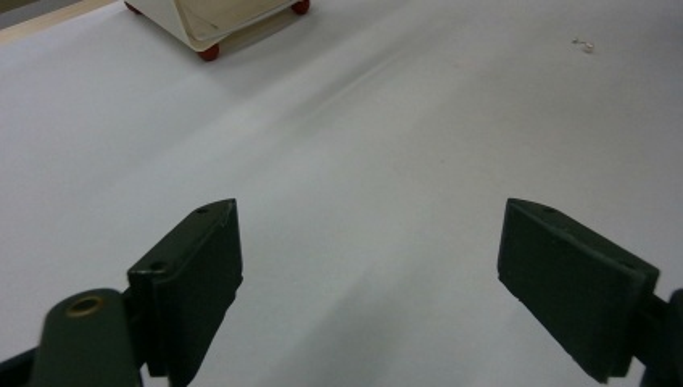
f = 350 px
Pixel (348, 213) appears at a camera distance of 17.7 cm.
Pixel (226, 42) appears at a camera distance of 28.9 cm.
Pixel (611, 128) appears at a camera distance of 20.8 cm.
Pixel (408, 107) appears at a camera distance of 22.7 cm.
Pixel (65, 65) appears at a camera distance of 27.8 cm.
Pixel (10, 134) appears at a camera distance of 22.9 cm.
